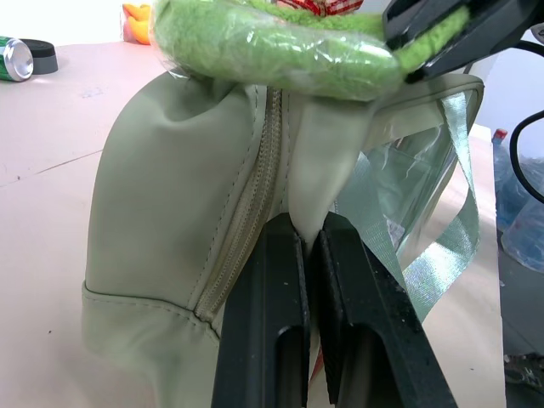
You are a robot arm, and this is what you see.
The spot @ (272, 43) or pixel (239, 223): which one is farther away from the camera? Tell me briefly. Pixel (239, 223), by depth.
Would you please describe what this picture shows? A black gripper pinches part of a sage-green bag with a zipper on a pale pink table, with a fuzzy green item in clear plastic at the top and a green can in the background.
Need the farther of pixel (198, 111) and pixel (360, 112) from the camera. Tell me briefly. Pixel (198, 111) is the more distant one.
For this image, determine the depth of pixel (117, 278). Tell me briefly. Roughly 0.112 meters.
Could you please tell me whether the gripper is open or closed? Closed, pinching some material
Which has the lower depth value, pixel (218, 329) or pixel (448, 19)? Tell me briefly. Pixel (448, 19).
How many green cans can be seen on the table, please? There is one green can, partly in view.
